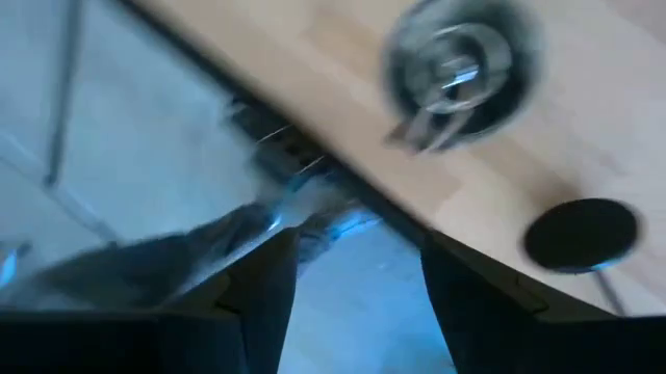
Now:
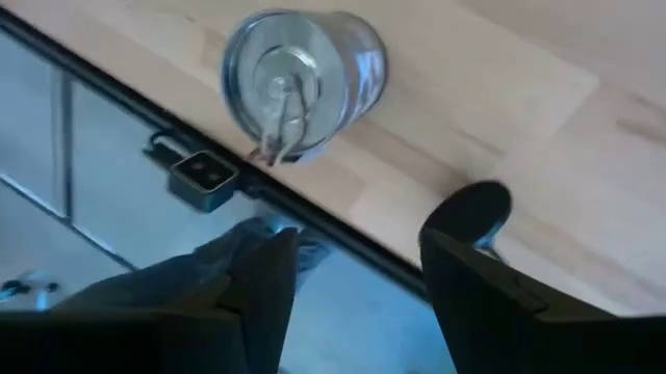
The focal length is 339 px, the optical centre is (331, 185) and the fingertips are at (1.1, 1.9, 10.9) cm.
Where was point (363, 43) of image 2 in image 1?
[537, 37]
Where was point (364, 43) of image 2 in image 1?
[537, 37]
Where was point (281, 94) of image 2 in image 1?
[453, 77]
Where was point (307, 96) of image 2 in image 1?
[484, 83]
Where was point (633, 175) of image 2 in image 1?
out of view
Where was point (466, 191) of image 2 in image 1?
[576, 208]
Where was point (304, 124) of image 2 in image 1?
[472, 113]
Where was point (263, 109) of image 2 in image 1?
[428, 90]
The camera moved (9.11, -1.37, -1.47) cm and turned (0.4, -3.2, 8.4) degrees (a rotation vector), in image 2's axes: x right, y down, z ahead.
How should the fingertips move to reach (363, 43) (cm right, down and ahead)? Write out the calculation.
Match in image 1: (537, 37)
Lens distortion: small
Without the rotation = (537, 37) rotated by (-0.4, 3.2, -8.4) degrees = (538, 4)
Parallax in x = 538 − 363 = 175 px
Pixels from centre = 538 − 331 = 207 px
Depth = (focal length × move right − pixels from centre × move ahead) / parallax = (339 × 9.11 − 207 × (-1.47)) / 175 = (3088.29 − (-304.29)) / 175 = 3392.58 / 175 = 19.4 cm
Right of the camera = (x − centre x) × depth / focal length = (363 − 331) × 19.4 / 339 = 1.8 cm
Down from the camera = (y − centre y) × depth / focal length = (43 − 185) × 19.4 / 339 = -8.1 cm
Offset = (right, down, depth) − fingertips = (1.8, -8.1, 19.4) − (1.1, 1.9, 10.9) = (0.7, -10.0, 8.5) cm
If I closed now, would that point be between the fingertips? no
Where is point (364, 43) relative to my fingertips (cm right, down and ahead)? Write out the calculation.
Match in image 1: (537, 37)
Lens distortion: small
Without the rotation = (537, 37) rotated by (-0.4, 3.2, -8.4) degrees = (538, 4)
Parallax in x = 538 − 364 = 174 px
Pixels from centre = 538 − 331 = 207 px
Depth = (focal length × move right − pixels from centre × move ahead) / parallax = (339 × 9.11 − 207 × (-1.47)) / 174 = (3088.29 − (-304.29)) / 174 = 3392.58 / 174 = 19.5 cm
Right of the camera = (x − centre x) × depth / focal length = (364 − 331) × 19.5 / 339 = 1.9 cm
Down from the camera = (y − centre y) × depth / focal length = (43 − 185) × 19.5 / 339 = -8.2 cm
Offset = (right, down, depth) − fingertips = (1.9, -8.2, 19.5) − (1.1, 1.9, 10.9) = (0.8, -10.1, 8.6) cm
If I closed now, would that point be between the fingertips? no
